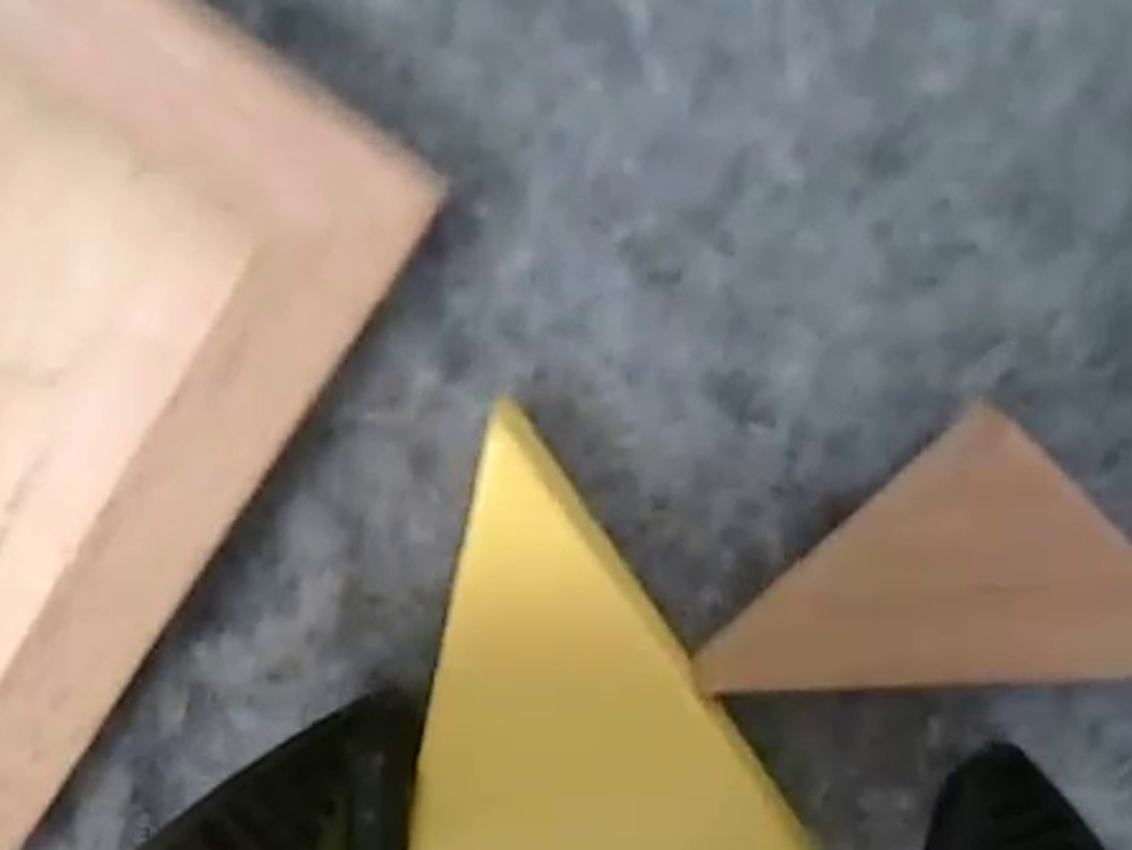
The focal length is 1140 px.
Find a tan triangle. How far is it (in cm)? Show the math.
Position in the image: (978, 572)
Endpoints: (960, 420), (968, 684)
Apparent size = √((968 − 960)² + (684 − 420)²) = 264 px
Actual size ≈ 2.3 cm
Depth = focal length × actual size / apparent size = 1140 × 2.3 / 264 = 9.9 cm
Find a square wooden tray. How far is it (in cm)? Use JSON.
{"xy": [26, 255], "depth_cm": 9.4}
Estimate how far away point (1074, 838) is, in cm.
10.0
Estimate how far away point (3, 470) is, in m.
0.102
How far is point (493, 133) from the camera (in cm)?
9.2
